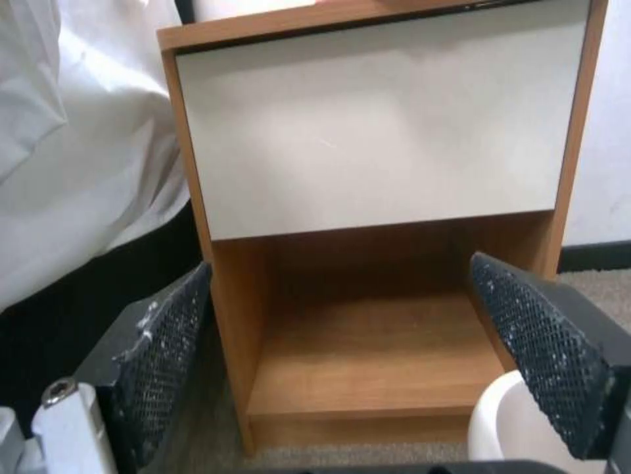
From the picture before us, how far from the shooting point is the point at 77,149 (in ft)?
0.865

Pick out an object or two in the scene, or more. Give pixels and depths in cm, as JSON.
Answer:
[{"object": "table", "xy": [369, 165], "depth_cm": 32.2}]

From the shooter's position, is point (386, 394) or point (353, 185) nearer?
point (353, 185)

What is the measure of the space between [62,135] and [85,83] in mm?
53

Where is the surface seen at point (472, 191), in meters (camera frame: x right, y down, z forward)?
(0.159, -0.039, 0.325)

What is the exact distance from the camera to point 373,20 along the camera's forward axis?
0.901 ft

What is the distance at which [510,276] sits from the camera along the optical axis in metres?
0.102

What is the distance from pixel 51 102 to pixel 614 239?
0.938m

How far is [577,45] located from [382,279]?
43.8cm

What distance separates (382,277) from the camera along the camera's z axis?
26.13 inches

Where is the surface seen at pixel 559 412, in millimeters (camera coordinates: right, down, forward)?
(63, 33, 83)

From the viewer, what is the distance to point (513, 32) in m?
0.272

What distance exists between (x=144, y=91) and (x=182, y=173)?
9.5 cm

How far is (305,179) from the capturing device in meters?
0.331

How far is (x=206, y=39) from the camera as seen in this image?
0.919 ft

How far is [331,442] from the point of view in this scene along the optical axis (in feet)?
1.585

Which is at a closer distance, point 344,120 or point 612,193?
point 344,120

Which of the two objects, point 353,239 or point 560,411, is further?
point 353,239
